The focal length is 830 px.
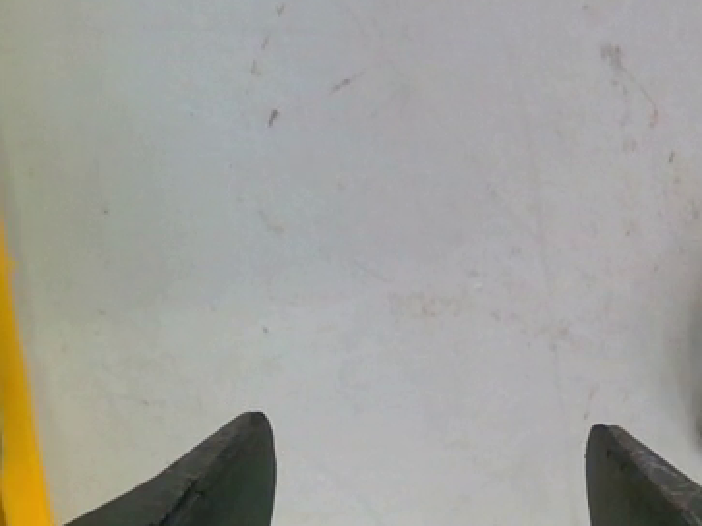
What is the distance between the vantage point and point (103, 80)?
12.89 inches

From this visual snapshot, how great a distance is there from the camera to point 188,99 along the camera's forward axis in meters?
0.332

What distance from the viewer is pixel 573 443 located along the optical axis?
0.339 meters

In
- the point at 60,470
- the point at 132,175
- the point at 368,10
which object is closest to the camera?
the point at 60,470

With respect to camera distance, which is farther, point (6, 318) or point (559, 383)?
point (559, 383)

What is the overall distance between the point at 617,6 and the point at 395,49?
0.106m

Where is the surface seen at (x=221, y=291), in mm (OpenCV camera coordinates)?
(-48, 11, 323)

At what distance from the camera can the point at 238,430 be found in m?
0.139

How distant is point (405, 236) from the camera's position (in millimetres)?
339

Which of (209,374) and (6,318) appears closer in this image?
(6,318)

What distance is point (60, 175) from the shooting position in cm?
31.9

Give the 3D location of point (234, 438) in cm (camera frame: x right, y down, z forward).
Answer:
(-1.8, 2.8, 13.3)

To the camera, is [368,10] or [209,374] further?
[368,10]

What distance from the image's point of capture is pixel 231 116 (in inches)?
13.15

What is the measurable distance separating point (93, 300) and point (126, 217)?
0.033 m

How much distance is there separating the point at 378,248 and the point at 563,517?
0.136 metres

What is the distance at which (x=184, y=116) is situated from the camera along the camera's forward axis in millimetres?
331

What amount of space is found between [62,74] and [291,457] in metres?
0.165

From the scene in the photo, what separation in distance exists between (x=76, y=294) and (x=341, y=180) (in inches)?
4.27

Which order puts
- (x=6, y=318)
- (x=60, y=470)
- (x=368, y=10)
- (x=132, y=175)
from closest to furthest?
(x=6, y=318), (x=60, y=470), (x=132, y=175), (x=368, y=10)

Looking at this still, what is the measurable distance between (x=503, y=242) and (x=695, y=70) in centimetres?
12.5

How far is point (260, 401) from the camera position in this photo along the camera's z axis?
320 mm

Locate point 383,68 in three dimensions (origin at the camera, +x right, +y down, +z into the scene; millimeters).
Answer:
(14, -78, 348)
